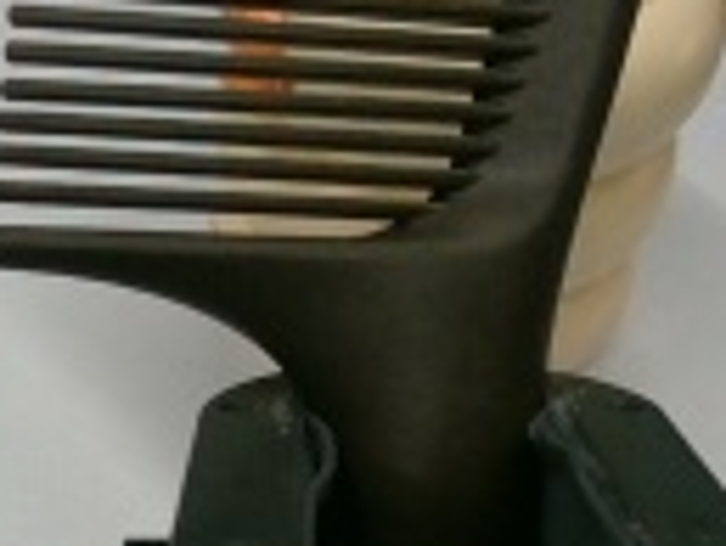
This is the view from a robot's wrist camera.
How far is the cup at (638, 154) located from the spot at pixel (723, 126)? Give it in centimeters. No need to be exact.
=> 15 cm
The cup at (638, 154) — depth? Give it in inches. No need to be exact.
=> 9 in
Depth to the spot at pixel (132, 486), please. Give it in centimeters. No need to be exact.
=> 26 cm
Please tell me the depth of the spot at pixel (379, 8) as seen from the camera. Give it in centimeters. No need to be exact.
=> 9 cm
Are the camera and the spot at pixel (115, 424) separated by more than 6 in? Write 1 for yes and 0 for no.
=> 1
